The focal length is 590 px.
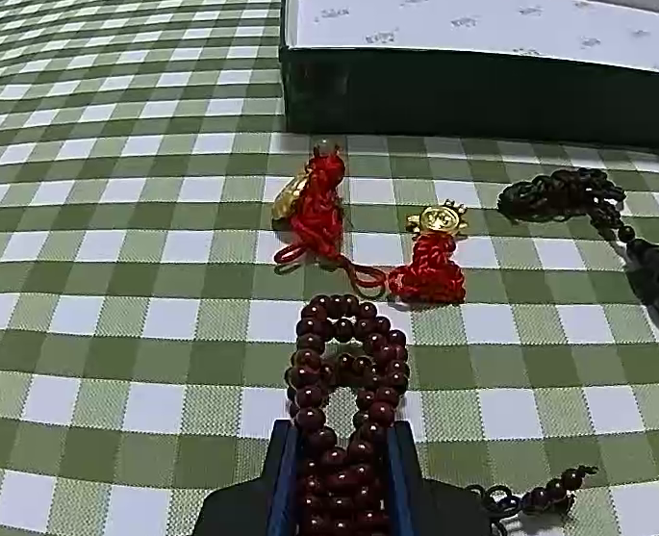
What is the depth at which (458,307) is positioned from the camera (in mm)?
160

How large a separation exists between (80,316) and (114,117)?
0.11 metres

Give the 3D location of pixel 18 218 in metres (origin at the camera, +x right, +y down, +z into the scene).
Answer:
(-0.109, -0.018, 0.187)

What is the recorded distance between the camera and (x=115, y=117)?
9.21 inches

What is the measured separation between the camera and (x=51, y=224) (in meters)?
0.18

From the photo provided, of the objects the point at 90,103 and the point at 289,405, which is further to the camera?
the point at 90,103

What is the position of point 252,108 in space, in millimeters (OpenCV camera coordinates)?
(-32, -66, 237)

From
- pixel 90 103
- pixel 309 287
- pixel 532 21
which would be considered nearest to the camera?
pixel 309 287

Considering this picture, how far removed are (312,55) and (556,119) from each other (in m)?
0.10

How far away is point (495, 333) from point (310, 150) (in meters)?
0.10

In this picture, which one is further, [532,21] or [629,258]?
[532,21]

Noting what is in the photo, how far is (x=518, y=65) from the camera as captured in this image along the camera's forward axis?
0.648 ft

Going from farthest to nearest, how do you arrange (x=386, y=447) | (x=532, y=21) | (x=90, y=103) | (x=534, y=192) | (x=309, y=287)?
(x=532, y=21), (x=90, y=103), (x=534, y=192), (x=309, y=287), (x=386, y=447)

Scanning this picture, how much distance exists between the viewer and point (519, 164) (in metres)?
0.21

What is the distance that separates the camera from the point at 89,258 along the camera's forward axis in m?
0.17

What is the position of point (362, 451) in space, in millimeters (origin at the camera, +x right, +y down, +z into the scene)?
(6, 36, 114)

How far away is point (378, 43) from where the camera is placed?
28.2cm

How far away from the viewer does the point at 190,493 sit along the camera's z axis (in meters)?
0.12

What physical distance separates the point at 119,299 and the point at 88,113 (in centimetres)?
11.9

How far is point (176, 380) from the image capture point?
141 millimetres

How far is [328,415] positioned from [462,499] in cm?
5.1

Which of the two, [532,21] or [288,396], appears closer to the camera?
[288,396]

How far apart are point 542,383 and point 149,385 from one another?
0.322 ft
